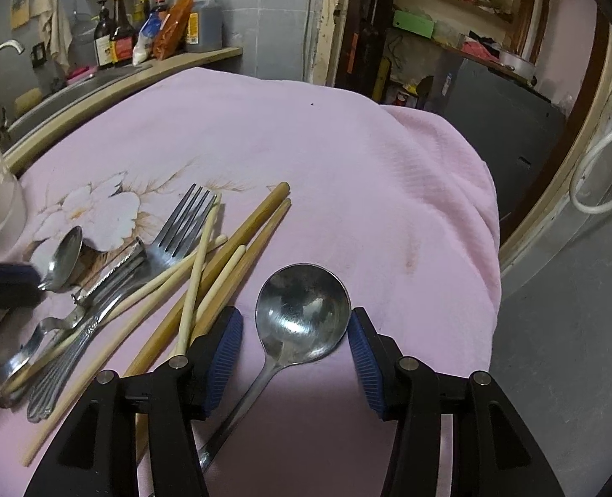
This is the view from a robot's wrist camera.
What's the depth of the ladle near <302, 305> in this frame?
110 millimetres.
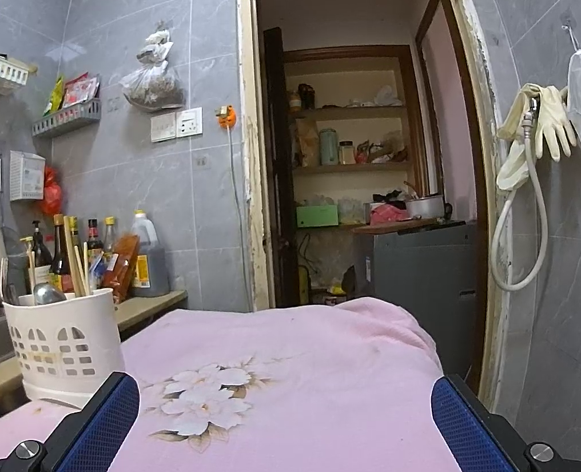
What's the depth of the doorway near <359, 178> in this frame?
2248 millimetres.
